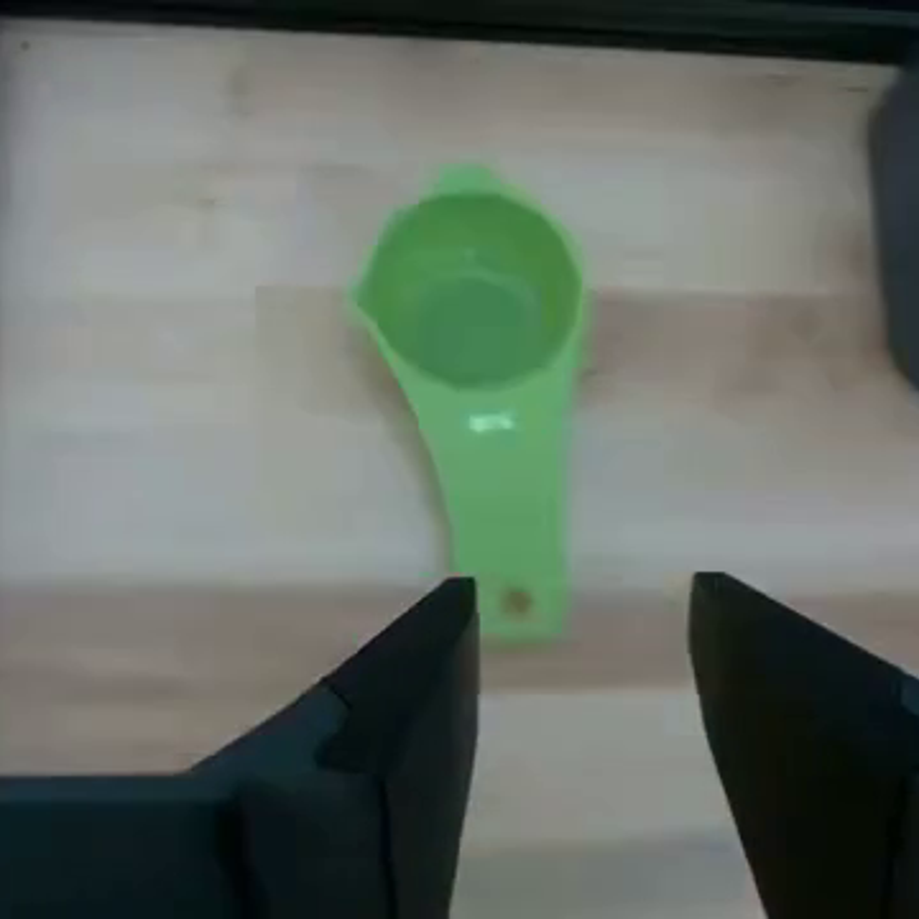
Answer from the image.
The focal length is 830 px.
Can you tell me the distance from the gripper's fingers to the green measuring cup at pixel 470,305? Straight-line range from the fingertips to the green measuring cup at pixel 470,305: 16 cm.
